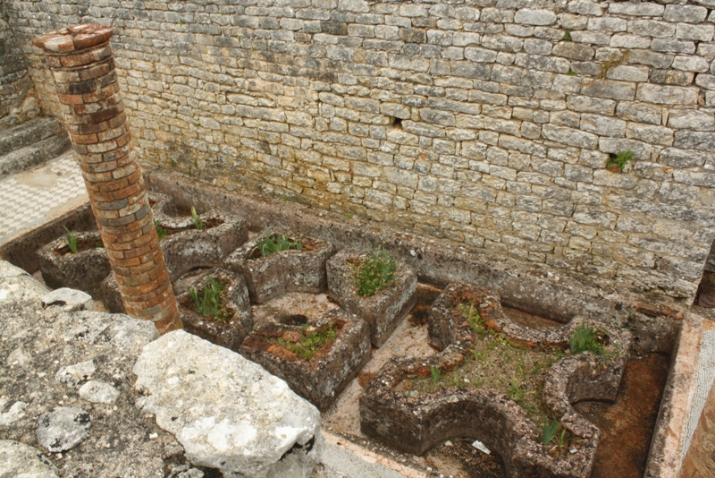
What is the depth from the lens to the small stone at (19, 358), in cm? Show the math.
Edges: (6, 359), (30, 359)
Real span across the line of sight: about 13.2 cm
Span in the image = 30 - 6 = 24 px
Focal length: about 560 px
Depth = focal length * real span / span in the image = 560 * 13.2 / 24 = 308.0 cm
